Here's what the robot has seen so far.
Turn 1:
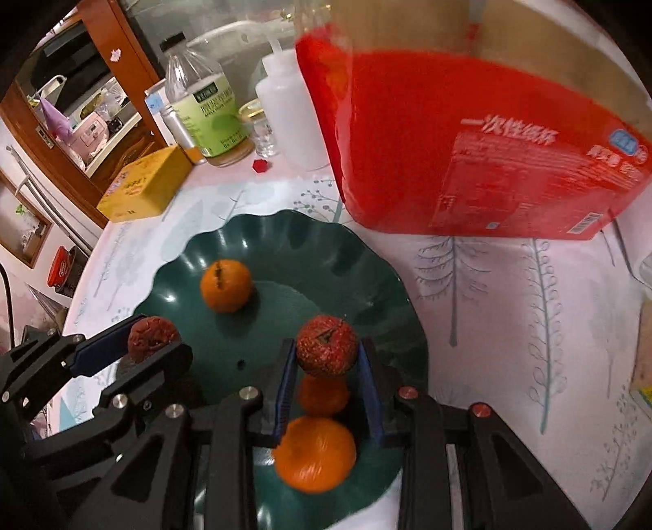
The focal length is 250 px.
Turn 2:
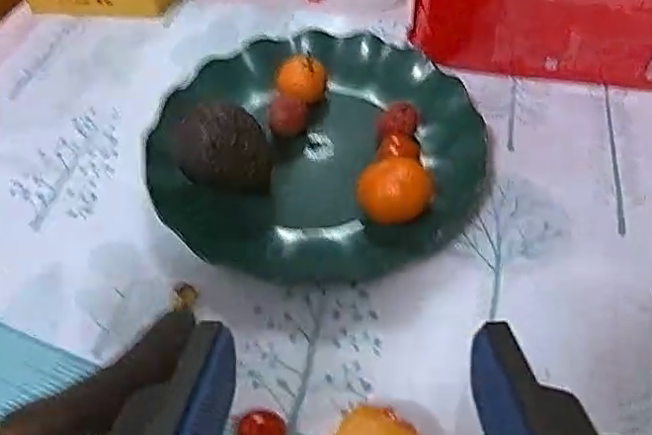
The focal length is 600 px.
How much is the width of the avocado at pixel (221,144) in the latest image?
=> roughly 6.7 centimetres
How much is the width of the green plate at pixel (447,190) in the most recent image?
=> roughly 23.9 centimetres
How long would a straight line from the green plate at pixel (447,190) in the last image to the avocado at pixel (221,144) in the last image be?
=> roughly 14.8 centimetres
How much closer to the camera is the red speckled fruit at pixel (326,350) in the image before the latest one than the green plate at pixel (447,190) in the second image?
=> 28.4 centimetres
